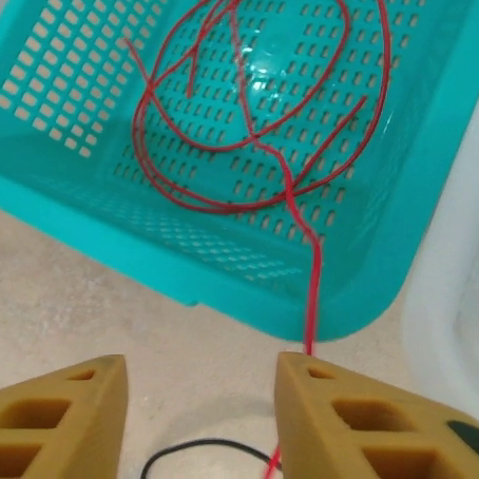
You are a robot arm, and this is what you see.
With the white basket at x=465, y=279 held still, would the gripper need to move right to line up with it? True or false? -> true
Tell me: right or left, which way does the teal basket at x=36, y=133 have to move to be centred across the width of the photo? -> right
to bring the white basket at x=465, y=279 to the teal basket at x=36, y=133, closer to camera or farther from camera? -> farther
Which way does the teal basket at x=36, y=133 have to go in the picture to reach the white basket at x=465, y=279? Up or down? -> down
